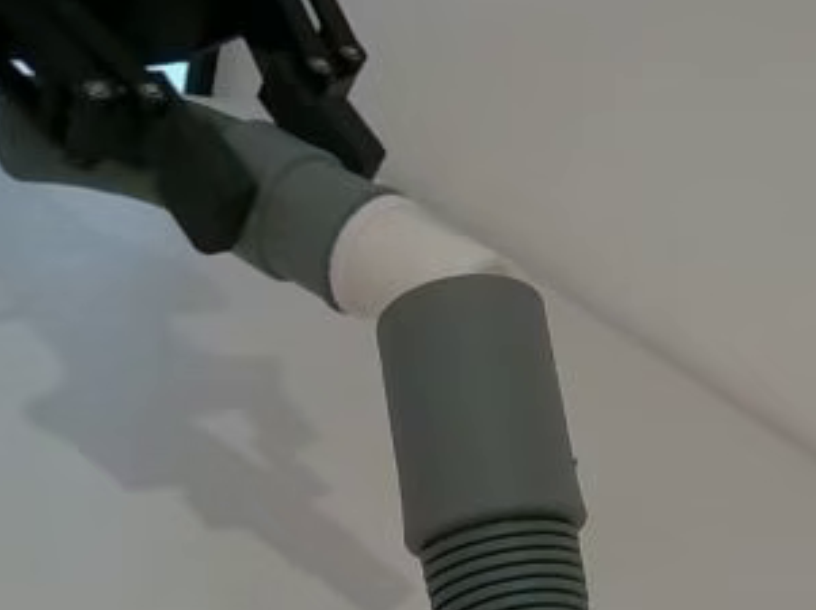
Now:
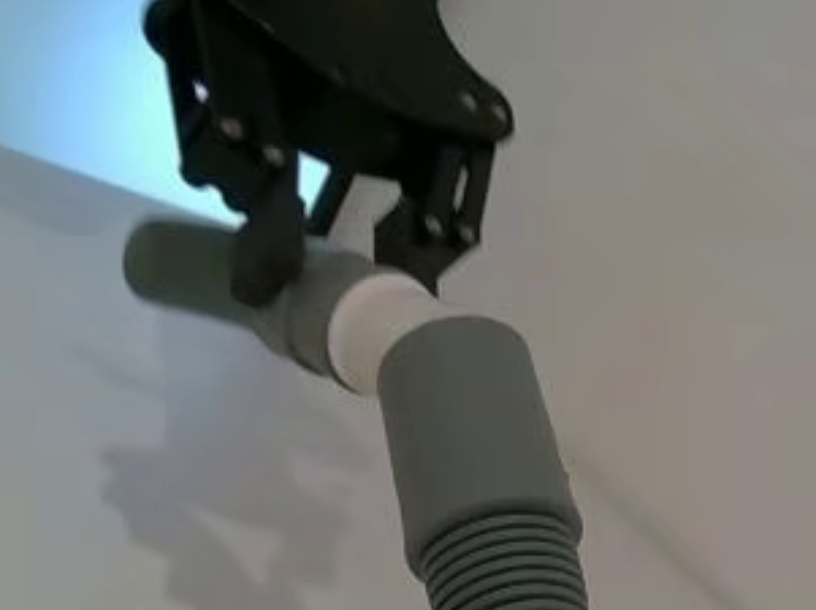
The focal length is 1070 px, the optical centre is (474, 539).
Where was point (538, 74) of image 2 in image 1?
out of view
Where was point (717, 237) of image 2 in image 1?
out of view
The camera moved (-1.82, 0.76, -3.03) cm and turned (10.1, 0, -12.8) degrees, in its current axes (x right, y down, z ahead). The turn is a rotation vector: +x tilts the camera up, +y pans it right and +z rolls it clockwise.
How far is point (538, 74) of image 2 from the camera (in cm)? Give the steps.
In image 1: out of view, so can't triangulate
Depth by eye ≈ 78.3 cm
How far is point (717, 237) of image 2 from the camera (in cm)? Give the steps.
In image 1: out of view, so can't triangulate
Depth by eye ≈ 65.8 cm
